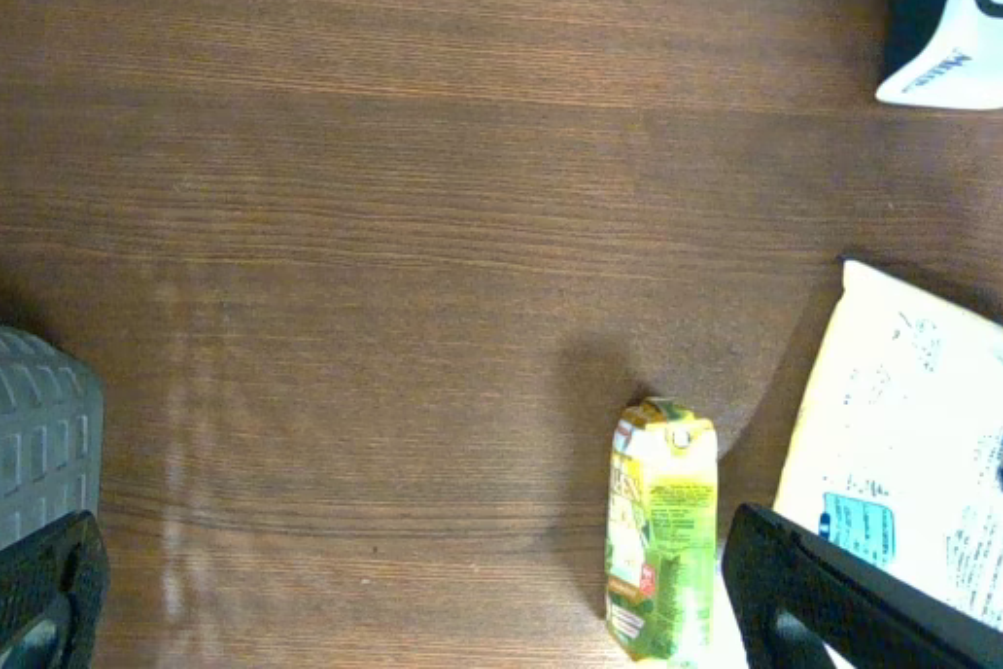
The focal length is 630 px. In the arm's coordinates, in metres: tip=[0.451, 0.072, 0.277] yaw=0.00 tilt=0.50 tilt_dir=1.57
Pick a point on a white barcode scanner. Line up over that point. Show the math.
White barcode scanner: pixel (965, 26)
Where the gripper would land: (417, 397)
Gap right in the image ≈ 0.284 m
Gap up in the image ≈ 0.200 m
Image right, in the arm's axes = (cos(yaw), sin(yaw)) = (cos(0.00), sin(0.00)) = (1.000, 0.000)
Image up, in the arm's axes = (-sin(yaw), cos(yaw)) = (0.000, 1.000)
Move = gap right × image right + gap up × image up = 0.284 × (1.000, 0.000) + 0.200 × (0.000, 1.000) = (0.284, 0.200) m
New position = tip + move = (0.451, 0.072) + (0.284, 0.200) = (0.735, 0.272) m
Length of the move = √(0.284² + 0.200²) = 0.347 m
Lined up to begin with (within 0.02 m)? 0.347 ≥ 0.02, so no
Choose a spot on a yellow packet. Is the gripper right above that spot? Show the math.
Yellow packet: pixel (661, 496)
Where the gripper would land: (417, 397)
Gap right in the image ≈ 0.127 m
Gap up in the image ≈ -0.046 m
Image right, in the arm's axes = (cos(yaw), sin(yaw)) = (cos(0.00), sin(0.00)) = (1.000, 0.000)
Image up, in the arm's axes = (-sin(yaw), cos(yaw)) = (0.000, 1.000)
Move = gap right × image right + gap up × image up = 0.127 × (1.000, 0.000) + (-0.046) × (0.000, 1.000) = (0.127, -0.046) m
New position = tip + move = (0.451, 0.072) + (0.127, -0.046) = (0.578, 0.026) m
Length of the move = √(0.127² + (-0.046)²) = 0.135 m
Lined up (within 0.02 m)? 0.135 ≥ 0.02, so no
